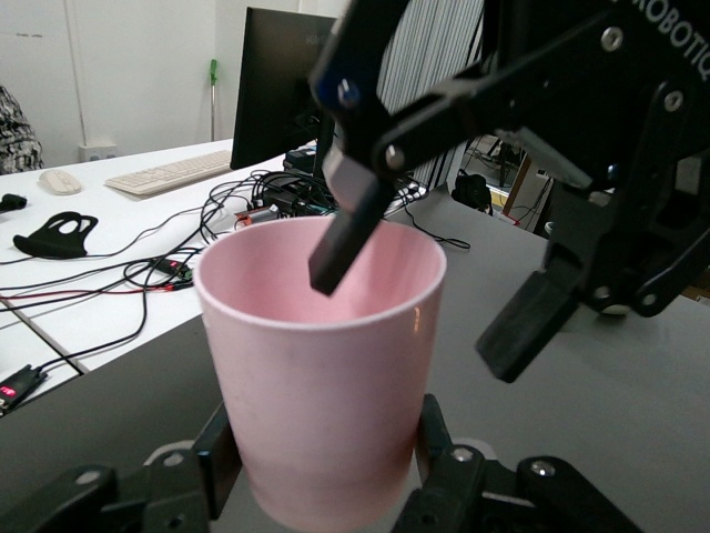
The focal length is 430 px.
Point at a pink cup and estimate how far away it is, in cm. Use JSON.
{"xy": [322, 374], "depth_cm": 9.4}
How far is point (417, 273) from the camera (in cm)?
14.0
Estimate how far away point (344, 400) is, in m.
0.100
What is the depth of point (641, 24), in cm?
10.9
